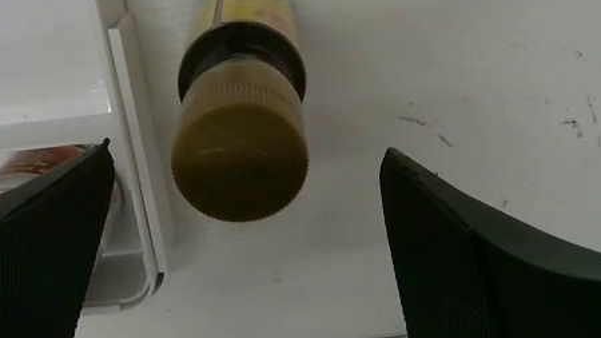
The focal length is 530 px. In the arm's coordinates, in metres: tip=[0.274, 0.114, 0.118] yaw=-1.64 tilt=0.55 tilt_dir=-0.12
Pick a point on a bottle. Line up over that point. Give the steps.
Bottle: at (238, 150)
Spot straight below the gripper: (248, 62)
Error right in the image ≈ -0.001 m
Error up in the image ≈ 0.022 m, ignoring height (the point only appears below the landing spot because of the viewpoint)
Image right, in the arm's axes = (cos(yaw), sin(yaw)) = (cos(-1.64), sin(-1.64)) = (-0.069, -0.998)
Image up, in the arm's axes = (-sin(yaw), cos(yaw)) = (0.998, -0.069)
Move = error right × image right + error up × image up = -0.001 × (-0.069, -0.998) + 0.022 × (0.998, -0.069) = (0.022, -0.001) m
Target = tip + move = (0.274, 0.114) + (0.022, -0.001) = (0.296, 0.113) m
Length of the move = √(0.022² + (-0.001)²) = 0.022 m
Already lined up (within 0.02 m)? 0.022 ≥ 0.02, so no
